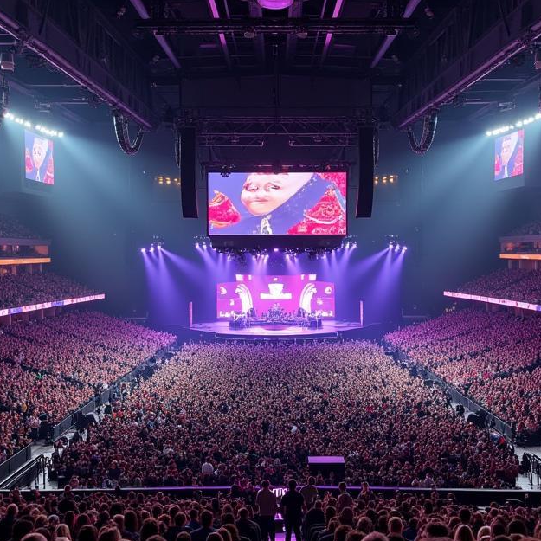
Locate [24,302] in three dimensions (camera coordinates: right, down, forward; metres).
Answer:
(-12.89, 1.70, 38.62)

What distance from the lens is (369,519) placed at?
8407 mm

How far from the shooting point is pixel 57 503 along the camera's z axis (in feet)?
40.8

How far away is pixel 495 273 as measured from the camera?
48.7m

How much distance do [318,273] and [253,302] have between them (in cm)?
532

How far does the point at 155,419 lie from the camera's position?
24.2 meters

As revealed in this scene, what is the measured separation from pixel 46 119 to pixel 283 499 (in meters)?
35.4

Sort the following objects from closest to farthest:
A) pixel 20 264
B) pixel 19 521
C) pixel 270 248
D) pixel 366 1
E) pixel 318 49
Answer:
1. pixel 19 521
2. pixel 366 1
3. pixel 318 49
4. pixel 270 248
5. pixel 20 264

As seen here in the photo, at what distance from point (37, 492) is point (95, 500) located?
202 centimetres

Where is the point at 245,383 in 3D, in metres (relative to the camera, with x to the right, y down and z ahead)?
(-0.99, 4.48, 28.71)

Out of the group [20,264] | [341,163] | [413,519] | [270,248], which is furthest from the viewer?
[20,264]

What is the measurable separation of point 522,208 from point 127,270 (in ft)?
89.9

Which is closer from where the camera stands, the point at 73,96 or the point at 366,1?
the point at 366,1

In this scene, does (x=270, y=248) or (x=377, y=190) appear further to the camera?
(x=377, y=190)

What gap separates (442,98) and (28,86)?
1675cm

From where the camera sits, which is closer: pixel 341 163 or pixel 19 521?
pixel 19 521

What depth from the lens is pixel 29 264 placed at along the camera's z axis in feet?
156

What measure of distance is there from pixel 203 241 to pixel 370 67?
27.6 meters

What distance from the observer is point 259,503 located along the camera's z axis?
1311 cm

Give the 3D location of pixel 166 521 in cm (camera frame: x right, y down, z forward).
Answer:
(-129, 311, 892)

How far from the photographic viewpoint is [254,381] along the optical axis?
29180 millimetres

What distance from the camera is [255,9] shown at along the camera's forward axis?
59.1ft

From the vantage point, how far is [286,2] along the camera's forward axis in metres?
14.9
